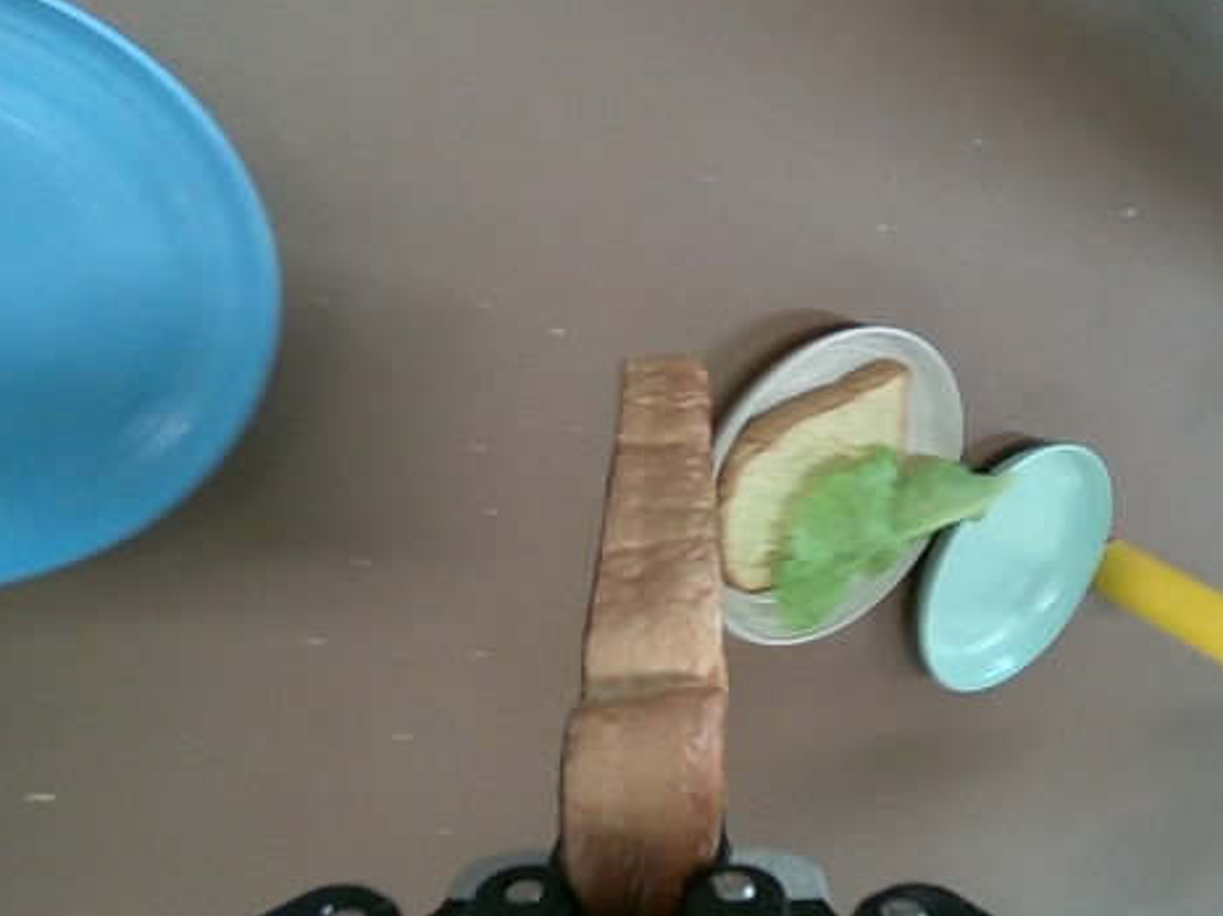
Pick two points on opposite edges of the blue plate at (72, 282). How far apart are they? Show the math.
Actual size ≈ 18.4 cm
Opposite edges: (72, 9), (72, 559)
Apparent size = 559 - 9 = 550 px
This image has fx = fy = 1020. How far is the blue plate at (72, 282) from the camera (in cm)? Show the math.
Distance = focal length · actual size / apparent size = 1020 · 18.4 / 550 = 34.1 cm
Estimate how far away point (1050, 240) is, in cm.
66.6
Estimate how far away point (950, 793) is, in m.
0.855
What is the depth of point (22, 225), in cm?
32.8
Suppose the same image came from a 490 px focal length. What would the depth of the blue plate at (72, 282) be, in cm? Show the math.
Distance = focal length · actual size / apparent size = 490 · 18.4 / 550 = 16.4 cm
